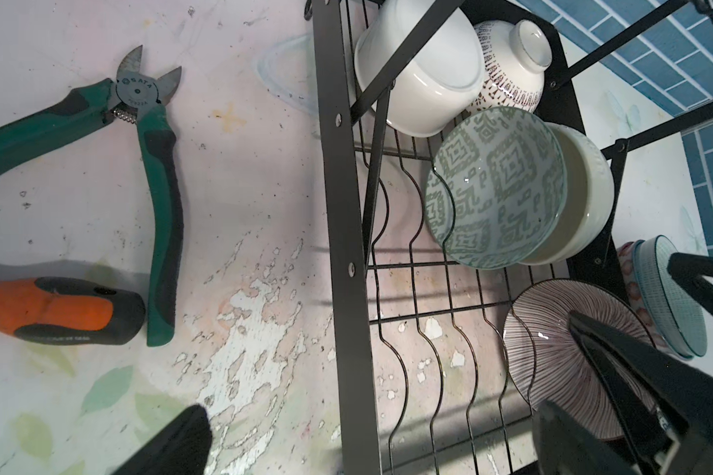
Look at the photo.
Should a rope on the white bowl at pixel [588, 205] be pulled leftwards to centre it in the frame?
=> yes
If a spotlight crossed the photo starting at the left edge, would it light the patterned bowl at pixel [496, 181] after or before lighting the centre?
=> after
